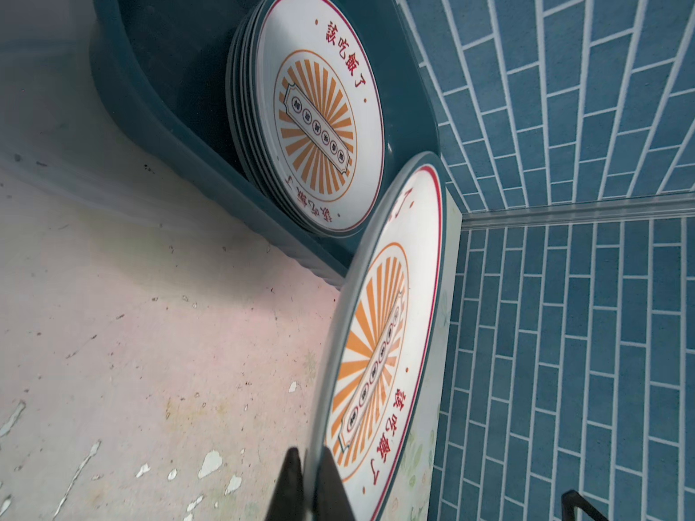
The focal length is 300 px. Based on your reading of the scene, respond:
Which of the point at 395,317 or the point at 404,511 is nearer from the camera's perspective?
the point at 395,317

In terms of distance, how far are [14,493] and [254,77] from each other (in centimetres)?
25.6

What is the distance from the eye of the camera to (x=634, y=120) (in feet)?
1.73

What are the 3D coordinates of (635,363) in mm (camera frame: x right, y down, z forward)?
(552, 191, 654)

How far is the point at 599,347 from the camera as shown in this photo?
2.253 feet

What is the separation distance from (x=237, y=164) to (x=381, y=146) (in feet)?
0.55

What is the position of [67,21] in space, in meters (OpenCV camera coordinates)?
(-0.150, -0.119, 0.150)

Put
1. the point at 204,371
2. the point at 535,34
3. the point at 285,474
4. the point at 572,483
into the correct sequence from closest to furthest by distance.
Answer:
the point at 285,474
the point at 204,371
the point at 535,34
the point at 572,483

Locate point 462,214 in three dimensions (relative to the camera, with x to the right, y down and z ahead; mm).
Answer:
(305, -111, 884)

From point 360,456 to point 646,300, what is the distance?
0.78 m

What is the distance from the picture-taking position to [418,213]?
172 millimetres

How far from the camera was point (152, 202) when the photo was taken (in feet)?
0.60

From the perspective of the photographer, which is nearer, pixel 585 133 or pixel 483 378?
pixel 585 133

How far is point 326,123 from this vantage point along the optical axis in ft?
0.89

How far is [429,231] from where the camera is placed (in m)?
0.19

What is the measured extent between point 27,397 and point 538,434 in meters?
0.85

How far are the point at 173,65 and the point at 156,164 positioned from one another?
0.06 m

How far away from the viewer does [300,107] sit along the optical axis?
244mm

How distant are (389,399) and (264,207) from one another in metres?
0.14

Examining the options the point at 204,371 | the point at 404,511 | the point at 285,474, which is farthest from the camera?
the point at 404,511

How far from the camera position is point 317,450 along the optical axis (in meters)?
0.07

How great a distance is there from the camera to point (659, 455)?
59.9cm
